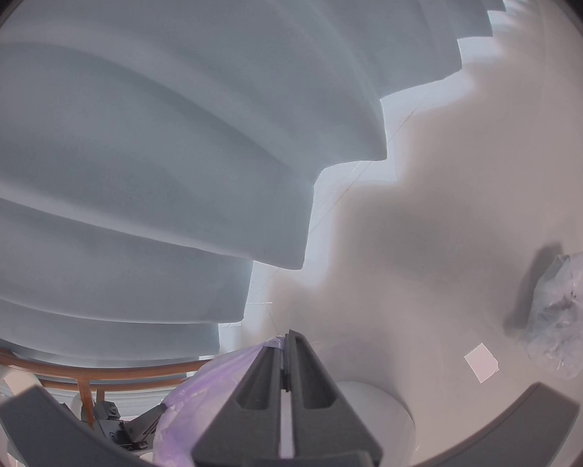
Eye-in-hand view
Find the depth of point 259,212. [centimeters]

23.9 cm.

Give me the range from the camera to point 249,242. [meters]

0.226 m.

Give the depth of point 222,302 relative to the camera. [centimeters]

33.5 cm.

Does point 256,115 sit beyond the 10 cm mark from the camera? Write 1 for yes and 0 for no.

1

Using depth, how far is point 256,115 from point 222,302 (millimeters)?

329 mm.

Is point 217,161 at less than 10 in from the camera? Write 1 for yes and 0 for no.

1

